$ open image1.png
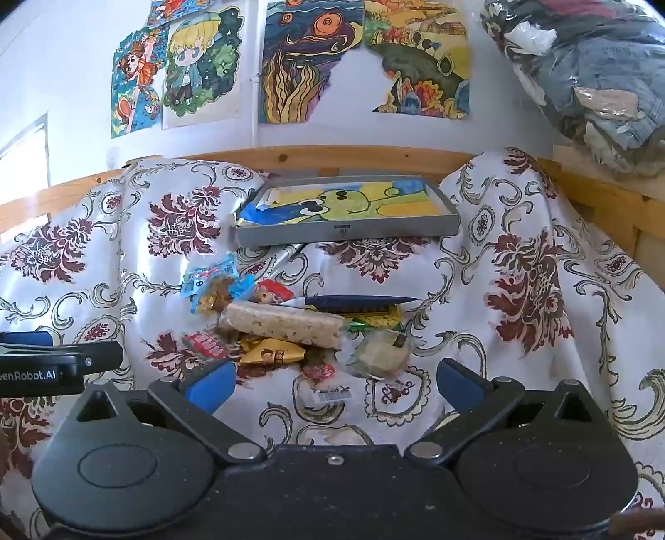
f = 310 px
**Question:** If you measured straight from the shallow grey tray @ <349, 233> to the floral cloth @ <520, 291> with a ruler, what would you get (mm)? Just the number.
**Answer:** 256

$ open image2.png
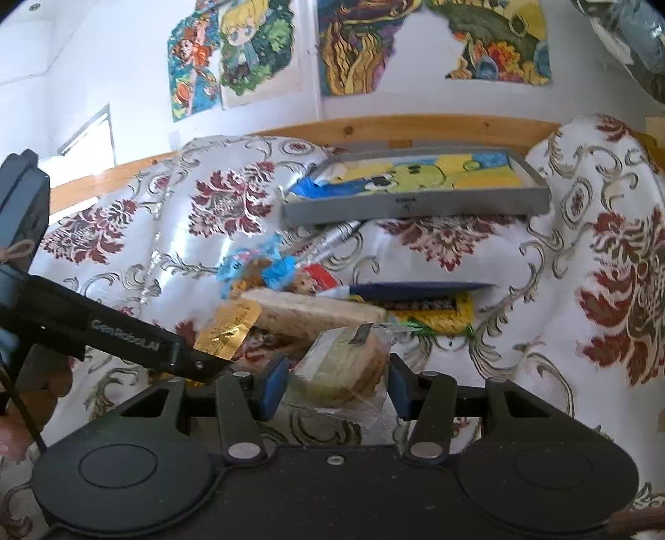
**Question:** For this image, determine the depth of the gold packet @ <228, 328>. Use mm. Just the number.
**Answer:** 213

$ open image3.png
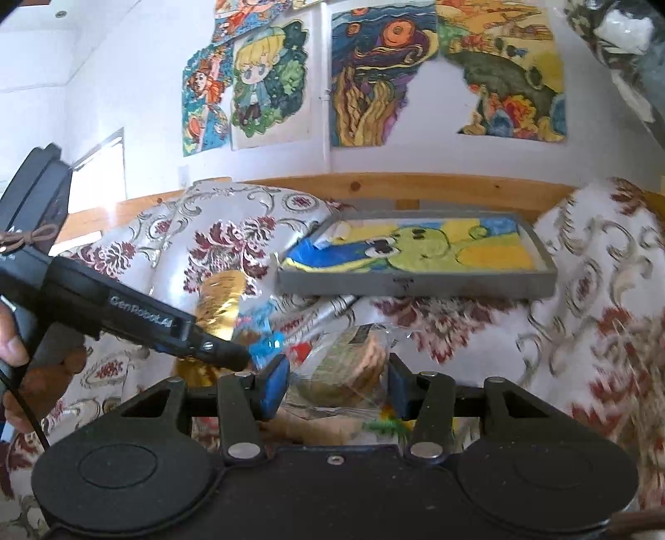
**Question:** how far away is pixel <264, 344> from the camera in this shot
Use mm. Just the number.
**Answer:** 328

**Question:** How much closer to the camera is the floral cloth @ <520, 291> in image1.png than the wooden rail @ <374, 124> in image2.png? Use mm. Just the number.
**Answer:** 261

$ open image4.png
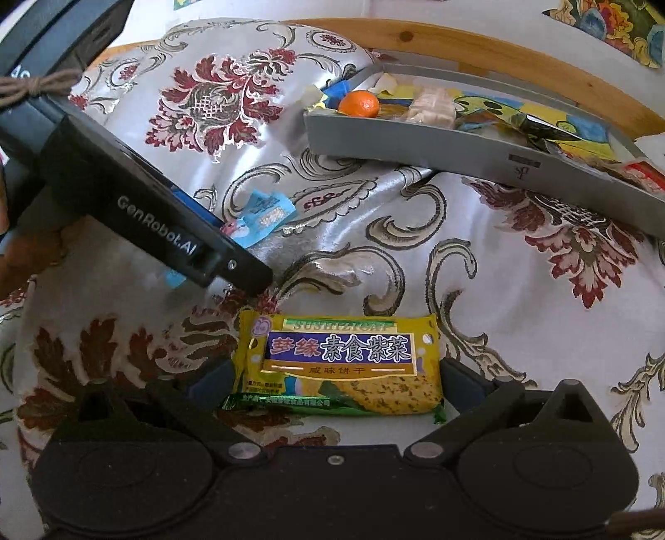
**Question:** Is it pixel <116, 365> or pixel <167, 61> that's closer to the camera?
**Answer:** pixel <116, 365>

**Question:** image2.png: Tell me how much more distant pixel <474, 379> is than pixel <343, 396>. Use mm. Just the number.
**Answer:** 77

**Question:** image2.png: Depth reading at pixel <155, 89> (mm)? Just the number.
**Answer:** 802

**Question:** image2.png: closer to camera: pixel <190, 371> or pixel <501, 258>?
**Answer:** pixel <190, 371>

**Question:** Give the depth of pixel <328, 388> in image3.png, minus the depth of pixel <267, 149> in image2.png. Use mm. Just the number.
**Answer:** -416

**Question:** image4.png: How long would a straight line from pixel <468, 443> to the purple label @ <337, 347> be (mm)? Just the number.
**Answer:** 80

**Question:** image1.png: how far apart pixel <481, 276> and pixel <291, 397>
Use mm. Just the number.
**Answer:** 258

